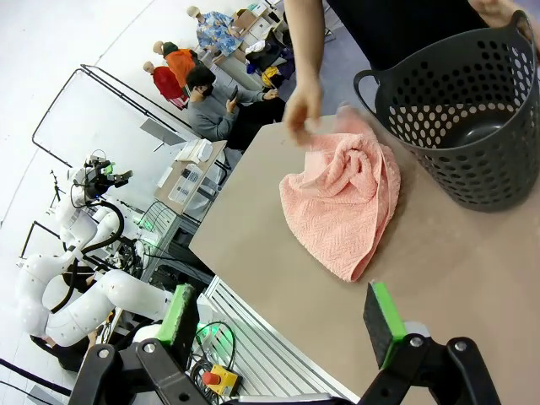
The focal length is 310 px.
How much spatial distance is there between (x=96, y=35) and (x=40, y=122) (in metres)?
1.229

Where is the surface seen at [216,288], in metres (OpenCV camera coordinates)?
(-0.211, 0.309, 1.133)

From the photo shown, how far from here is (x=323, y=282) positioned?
0.590 m

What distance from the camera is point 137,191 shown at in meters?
3.461

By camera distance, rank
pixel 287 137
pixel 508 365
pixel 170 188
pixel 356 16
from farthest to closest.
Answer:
pixel 170 188 → pixel 287 137 → pixel 356 16 → pixel 508 365

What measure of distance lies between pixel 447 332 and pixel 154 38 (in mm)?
3991

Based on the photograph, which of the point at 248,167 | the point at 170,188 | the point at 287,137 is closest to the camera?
the point at 287,137

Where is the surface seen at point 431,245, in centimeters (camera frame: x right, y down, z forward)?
(26.5, 6.3, 45.4)

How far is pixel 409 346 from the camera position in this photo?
8.8 cm

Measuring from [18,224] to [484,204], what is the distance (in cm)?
411.7

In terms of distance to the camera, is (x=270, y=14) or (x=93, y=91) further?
(x=270, y=14)

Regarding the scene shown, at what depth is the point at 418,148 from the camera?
32.7 cm

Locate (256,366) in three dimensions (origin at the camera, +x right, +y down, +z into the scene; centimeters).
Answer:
(-4.3, 44.5, 77.5)

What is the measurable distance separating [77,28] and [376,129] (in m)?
3.788

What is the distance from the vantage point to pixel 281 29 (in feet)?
11.762

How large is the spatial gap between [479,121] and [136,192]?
362.1 cm

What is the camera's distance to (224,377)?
75.7 cm

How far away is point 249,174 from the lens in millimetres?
1107

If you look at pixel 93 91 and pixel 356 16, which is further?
pixel 93 91

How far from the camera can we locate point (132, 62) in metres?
3.120

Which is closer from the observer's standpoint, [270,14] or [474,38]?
[474,38]

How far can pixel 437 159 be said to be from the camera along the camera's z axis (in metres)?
0.319

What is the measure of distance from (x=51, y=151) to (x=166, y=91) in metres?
1.560
